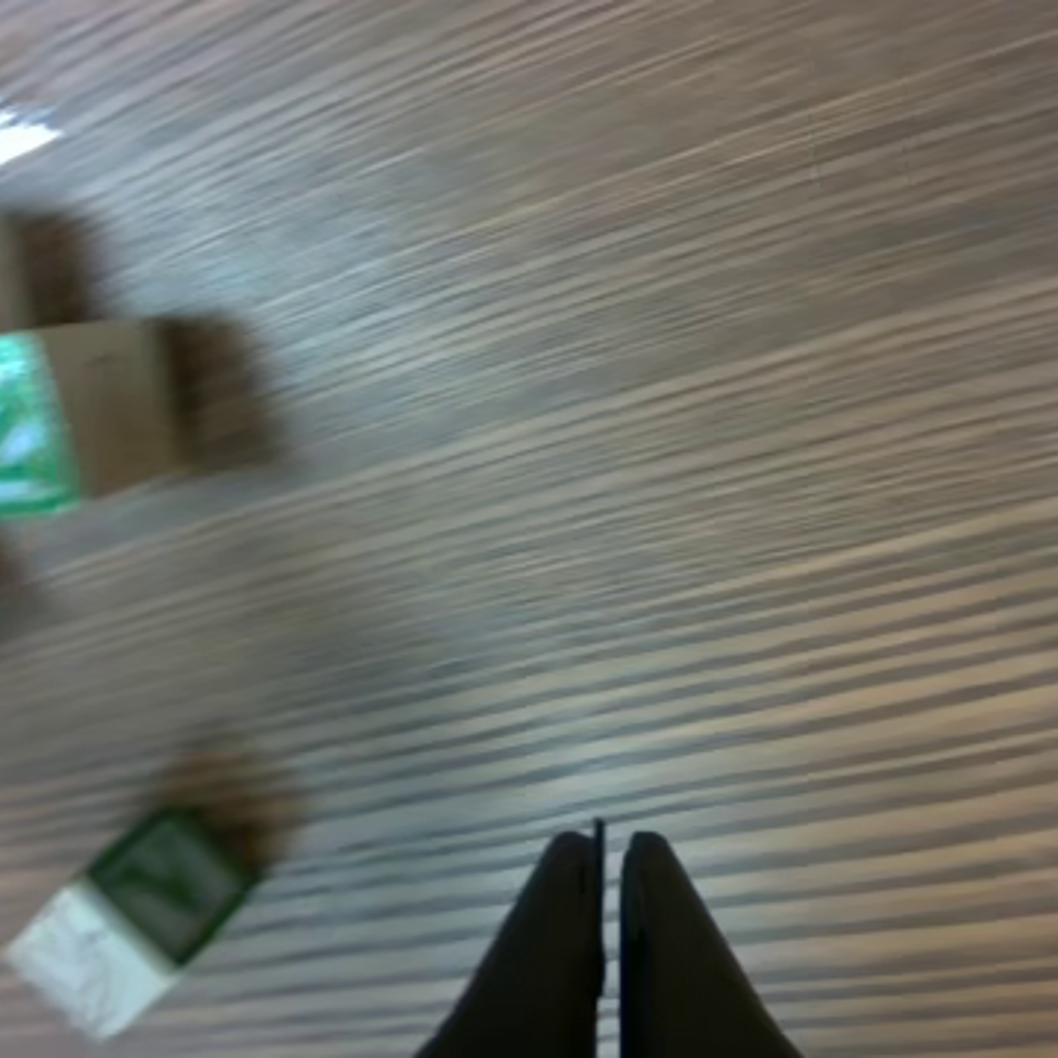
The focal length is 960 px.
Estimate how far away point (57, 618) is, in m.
0.205
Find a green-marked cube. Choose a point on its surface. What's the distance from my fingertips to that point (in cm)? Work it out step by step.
Where the fingertips would meet: at (608, 877), depth ~ 9.5 cm
Green-marked cube: at (127, 924), depth ~ 18.9 cm
Forward = object depth - fingertip depth = 18.9 - 9.5 = 9.4 cm
Right of the fingertips ~ -9.6 cm
Down from the fingertips ~ 4.5 cm
Straight-line distance = sqrt(forward**2 + right**2 + down**2) = sqrt(9.4**2 + (-9.6)**2 + 4.5**2) = 14.2 cm
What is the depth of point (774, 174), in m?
0.145
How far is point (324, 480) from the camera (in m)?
0.179
